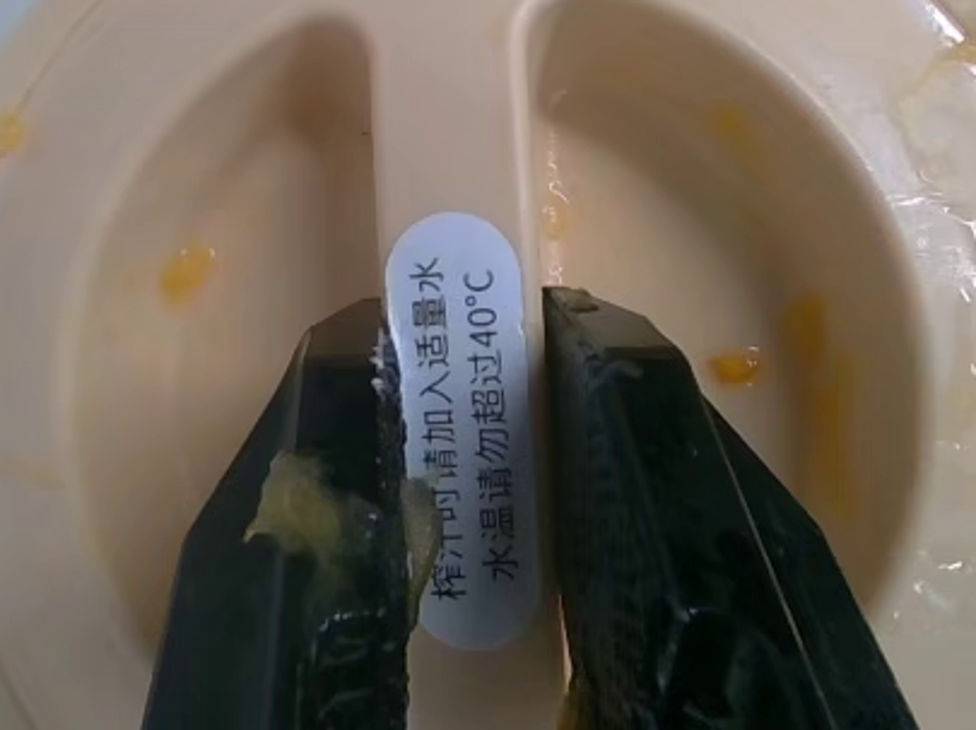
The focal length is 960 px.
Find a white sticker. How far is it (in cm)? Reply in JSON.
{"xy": [451, 273], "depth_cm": 9.2}
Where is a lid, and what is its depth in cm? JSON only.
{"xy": [606, 18], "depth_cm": 10.4}
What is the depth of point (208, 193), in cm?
11.4
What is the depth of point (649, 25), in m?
0.103
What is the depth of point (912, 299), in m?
0.091
